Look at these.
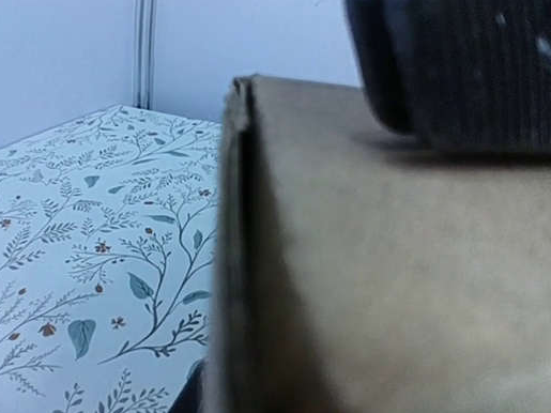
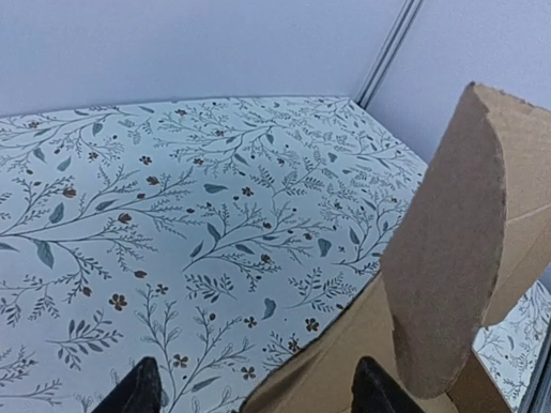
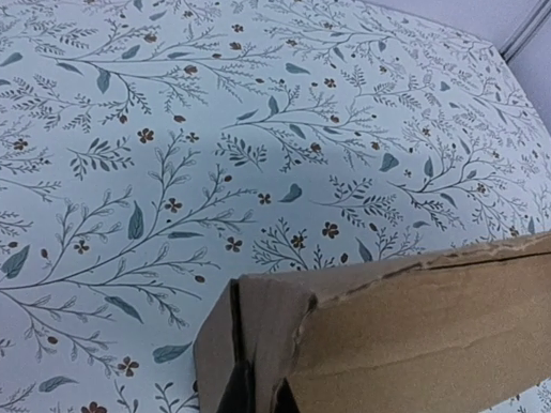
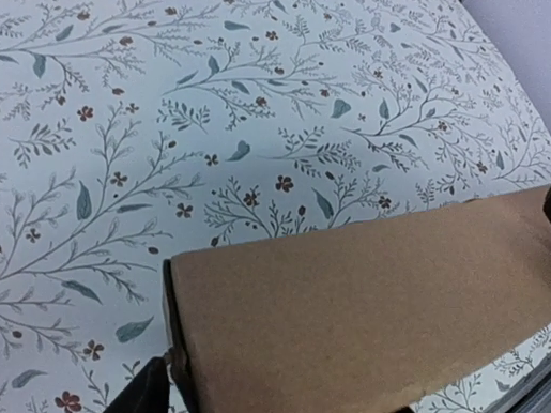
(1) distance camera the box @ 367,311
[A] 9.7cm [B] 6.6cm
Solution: A
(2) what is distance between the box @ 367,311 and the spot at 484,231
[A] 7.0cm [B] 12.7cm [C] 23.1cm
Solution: A
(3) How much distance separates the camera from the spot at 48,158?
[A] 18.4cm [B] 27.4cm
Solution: B
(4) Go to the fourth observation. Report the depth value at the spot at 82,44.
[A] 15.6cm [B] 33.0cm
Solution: B
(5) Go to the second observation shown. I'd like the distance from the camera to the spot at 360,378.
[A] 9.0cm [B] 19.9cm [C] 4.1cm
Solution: A
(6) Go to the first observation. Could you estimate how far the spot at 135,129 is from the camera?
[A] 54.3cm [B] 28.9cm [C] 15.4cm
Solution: A
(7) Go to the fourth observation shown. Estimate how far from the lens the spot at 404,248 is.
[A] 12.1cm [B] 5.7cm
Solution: A
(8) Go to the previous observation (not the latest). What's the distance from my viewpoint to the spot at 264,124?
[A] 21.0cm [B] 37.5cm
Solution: B
